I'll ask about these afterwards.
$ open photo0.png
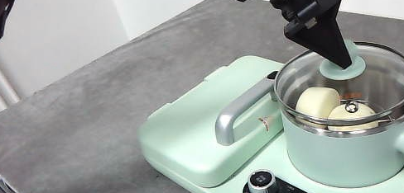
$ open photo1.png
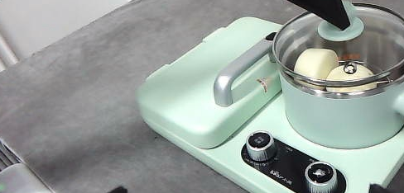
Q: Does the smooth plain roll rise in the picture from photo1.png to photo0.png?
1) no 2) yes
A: 1
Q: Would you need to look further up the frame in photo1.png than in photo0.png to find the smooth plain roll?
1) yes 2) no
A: 1
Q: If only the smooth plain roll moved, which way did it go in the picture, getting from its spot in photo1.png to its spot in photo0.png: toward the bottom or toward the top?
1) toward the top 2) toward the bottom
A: 2
